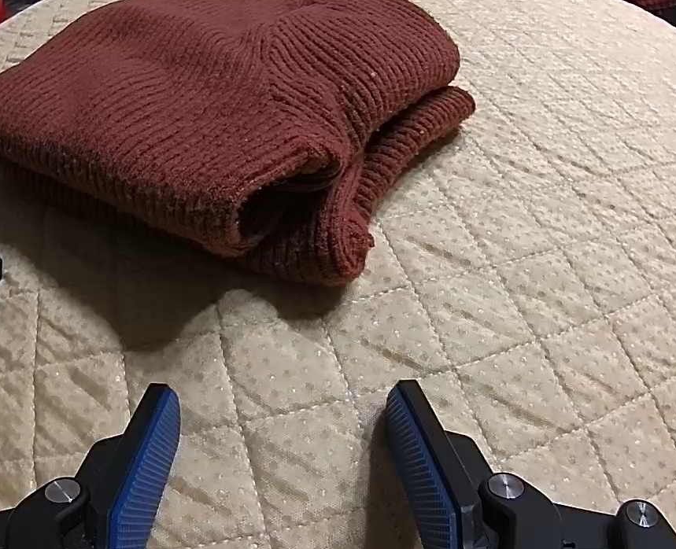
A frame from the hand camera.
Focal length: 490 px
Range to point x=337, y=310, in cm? Its depth is about 14.5 cm.
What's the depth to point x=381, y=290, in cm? I'd estimate 15.0 cm.
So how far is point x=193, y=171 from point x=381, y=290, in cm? It's about 6.7 cm.
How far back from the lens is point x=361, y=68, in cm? Depth: 15.3 cm.
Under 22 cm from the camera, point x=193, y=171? Yes
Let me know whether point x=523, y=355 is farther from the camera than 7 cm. Yes
